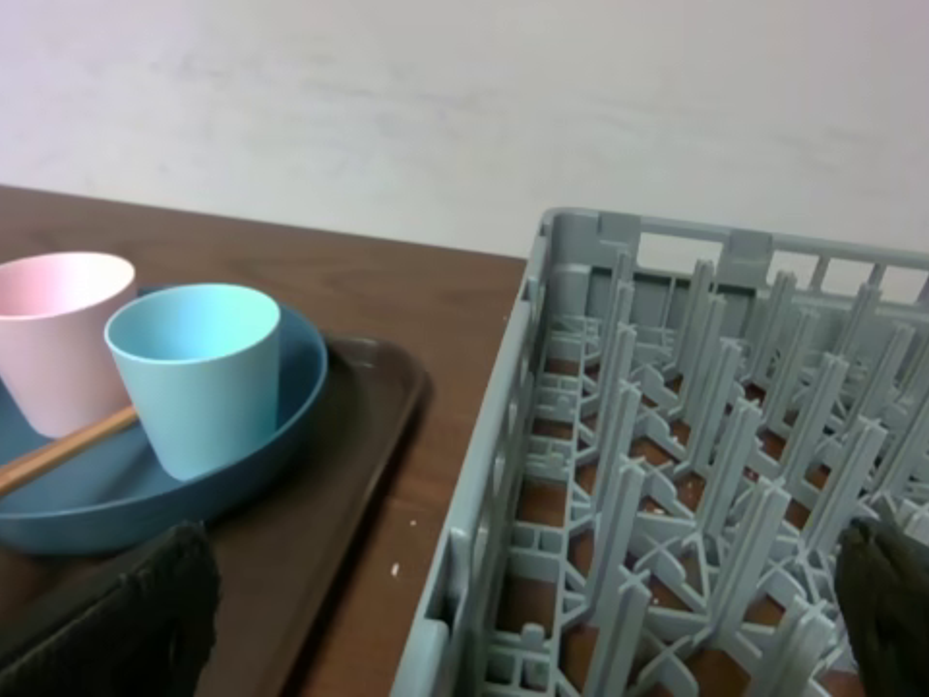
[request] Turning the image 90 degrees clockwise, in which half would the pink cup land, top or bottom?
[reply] top
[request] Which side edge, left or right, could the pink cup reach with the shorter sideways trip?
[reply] left
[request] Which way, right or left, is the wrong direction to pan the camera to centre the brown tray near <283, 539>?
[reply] right
